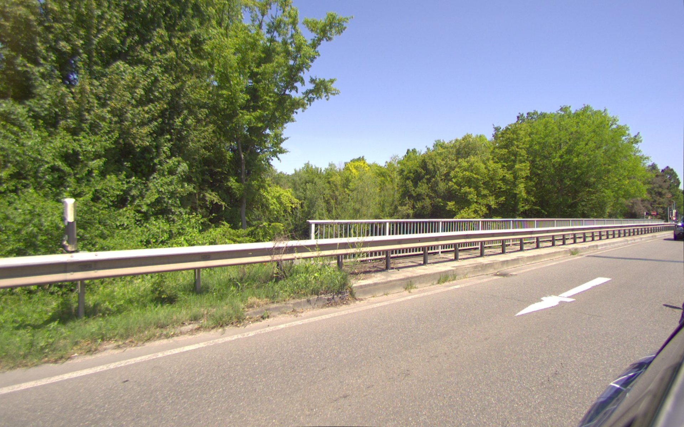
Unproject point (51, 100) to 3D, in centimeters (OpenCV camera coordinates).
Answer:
(-530, -195, 655)

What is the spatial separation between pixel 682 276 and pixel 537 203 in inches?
1832

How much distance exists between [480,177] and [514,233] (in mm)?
29618

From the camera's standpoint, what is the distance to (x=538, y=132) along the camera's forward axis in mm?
42728

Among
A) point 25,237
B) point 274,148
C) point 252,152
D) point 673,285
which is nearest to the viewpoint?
point 25,237

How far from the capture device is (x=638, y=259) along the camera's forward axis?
11.3 metres

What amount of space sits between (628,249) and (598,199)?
33311mm

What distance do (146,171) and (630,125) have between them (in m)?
53.7

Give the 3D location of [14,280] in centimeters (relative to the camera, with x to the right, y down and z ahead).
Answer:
(-321, 68, 352)

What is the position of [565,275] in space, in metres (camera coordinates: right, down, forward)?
(5.45, 1.52, 8.43)

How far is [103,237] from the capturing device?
23.5 ft

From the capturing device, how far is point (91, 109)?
679cm

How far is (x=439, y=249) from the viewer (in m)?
10.0

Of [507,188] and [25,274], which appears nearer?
[25,274]

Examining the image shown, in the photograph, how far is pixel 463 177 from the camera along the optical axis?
132 ft

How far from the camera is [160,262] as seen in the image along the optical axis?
440cm

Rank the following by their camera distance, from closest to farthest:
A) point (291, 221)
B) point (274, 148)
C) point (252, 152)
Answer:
point (252, 152)
point (274, 148)
point (291, 221)

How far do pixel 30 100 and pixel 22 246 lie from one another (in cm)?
244

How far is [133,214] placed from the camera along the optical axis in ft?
28.5

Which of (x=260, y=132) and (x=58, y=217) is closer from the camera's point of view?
(x=58, y=217)

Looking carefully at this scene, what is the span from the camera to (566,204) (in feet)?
139

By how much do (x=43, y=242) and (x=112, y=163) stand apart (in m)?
3.01

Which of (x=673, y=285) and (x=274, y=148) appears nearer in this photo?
(x=673, y=285)
